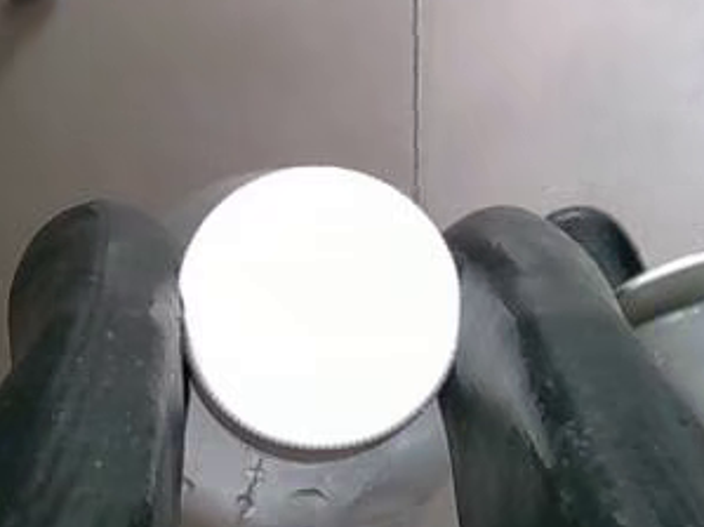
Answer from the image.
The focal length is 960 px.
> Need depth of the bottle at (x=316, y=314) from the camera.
8.9 cm
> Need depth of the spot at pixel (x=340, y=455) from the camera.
8.8 cm
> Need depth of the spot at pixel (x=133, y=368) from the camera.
7.1 cm
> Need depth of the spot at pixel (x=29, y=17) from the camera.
67.6 cm
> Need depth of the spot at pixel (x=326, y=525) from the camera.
12.0 cm
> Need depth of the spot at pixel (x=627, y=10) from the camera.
63.2 cm
